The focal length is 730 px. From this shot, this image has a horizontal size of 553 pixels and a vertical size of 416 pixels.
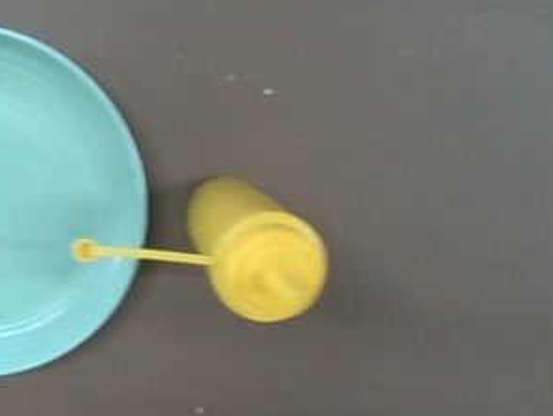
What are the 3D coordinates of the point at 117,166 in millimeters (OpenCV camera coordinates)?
(-89, -23, 407)

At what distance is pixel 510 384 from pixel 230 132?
0.250 m

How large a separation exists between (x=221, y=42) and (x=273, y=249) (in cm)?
17.6

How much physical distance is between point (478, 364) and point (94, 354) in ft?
0.816

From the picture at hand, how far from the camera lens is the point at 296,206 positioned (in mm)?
450

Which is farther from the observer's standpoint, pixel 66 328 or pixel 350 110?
pixel 350 110

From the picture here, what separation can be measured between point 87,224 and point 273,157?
117mm

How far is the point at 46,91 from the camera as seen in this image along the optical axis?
0.400 metres

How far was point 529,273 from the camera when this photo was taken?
48.7cm

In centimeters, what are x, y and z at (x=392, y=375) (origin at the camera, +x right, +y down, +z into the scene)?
(7.4, 10.9, 48.0)

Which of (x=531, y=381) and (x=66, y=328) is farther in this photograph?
(x=531, y=381)

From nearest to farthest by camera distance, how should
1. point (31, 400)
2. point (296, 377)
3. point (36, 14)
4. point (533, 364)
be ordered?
point (36, 14), point (31, 400), point (296, 377), point (533, 364)

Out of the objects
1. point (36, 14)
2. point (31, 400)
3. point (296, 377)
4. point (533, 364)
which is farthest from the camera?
point (533, 364)

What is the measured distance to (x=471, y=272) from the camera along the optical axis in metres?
0.479

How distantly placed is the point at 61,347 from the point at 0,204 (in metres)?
0.091

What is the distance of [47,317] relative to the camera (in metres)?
0.417

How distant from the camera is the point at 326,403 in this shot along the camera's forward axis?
0.474m

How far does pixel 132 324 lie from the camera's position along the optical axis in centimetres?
44.1

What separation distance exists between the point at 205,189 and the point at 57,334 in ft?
0.401

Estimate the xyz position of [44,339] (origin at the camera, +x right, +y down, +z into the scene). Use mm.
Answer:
(-137, 78, 413)

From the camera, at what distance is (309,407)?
47.2 centimetres

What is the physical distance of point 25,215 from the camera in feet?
1.357

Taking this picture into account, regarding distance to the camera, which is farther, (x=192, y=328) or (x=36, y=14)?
(x=192, y=328)
